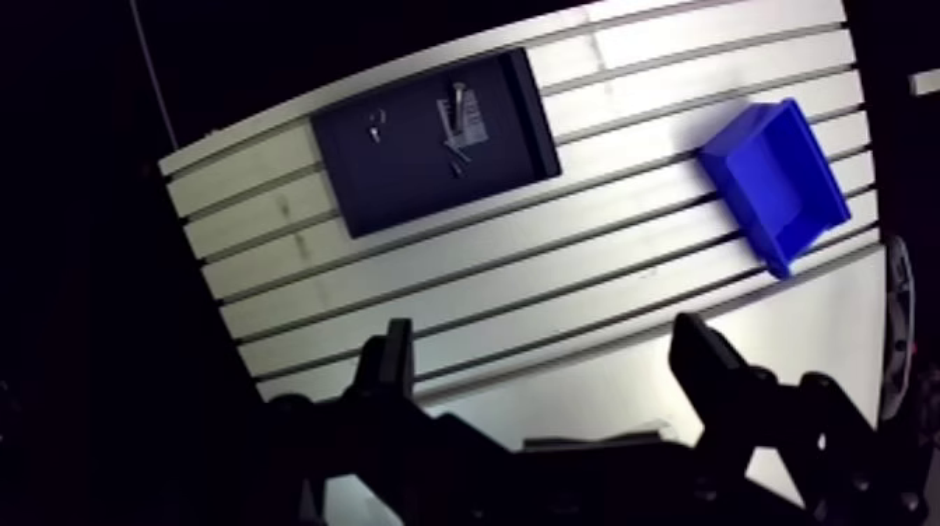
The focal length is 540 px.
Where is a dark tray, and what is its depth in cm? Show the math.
Pixel: (396, 181)
Endpoints: (329, 174), (541, 109)
Size in the image = √((541 − 329)² + (174 − 109)²) = 222 px
True size ≈ 20.7 cm
Distance from the camera = focal length × true size / size in the image = 540 × 20.7 / 222 = 50.4 cm
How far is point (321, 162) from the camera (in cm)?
52.4
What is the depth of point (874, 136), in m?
0.582
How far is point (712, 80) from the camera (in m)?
0.481
